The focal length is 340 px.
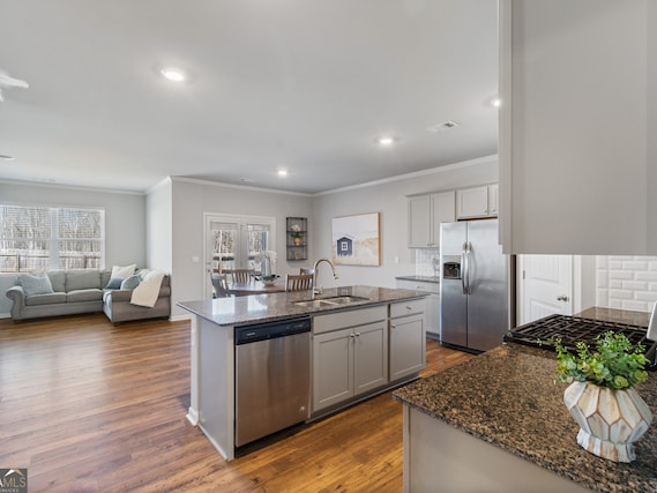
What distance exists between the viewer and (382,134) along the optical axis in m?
3.74

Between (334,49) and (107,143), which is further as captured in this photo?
(107,143)

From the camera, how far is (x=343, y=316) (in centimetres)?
277

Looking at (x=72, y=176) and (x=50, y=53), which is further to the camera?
(x=72, y=176)

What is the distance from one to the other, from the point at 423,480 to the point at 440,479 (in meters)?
0.08

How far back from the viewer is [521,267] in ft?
13.0

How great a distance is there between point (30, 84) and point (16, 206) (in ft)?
17.7

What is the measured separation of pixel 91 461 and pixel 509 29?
3.08m

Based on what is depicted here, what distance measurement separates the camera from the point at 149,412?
9.11ft

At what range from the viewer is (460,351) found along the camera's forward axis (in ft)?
14.5

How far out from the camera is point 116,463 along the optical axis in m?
2.13

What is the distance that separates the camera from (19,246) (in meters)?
6.49

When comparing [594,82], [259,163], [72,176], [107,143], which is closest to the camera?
[594,82]

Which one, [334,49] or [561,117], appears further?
[334,49]

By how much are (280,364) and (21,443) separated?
1.87 metres

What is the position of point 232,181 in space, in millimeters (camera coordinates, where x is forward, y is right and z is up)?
(6432, -1844, 1244)

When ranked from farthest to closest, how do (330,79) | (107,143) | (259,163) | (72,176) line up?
1. (72,176)
2. (259,163)
3. (107,143)
4. (330,79)

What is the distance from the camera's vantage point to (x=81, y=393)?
3128 mm

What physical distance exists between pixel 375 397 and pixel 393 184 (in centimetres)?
394

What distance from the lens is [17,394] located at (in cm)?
308

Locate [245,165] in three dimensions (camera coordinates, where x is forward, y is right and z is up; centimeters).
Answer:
(516, -128, 125)

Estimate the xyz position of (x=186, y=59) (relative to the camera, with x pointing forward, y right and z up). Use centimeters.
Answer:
(223, -95, 125)

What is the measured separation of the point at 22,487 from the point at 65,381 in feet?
5.75
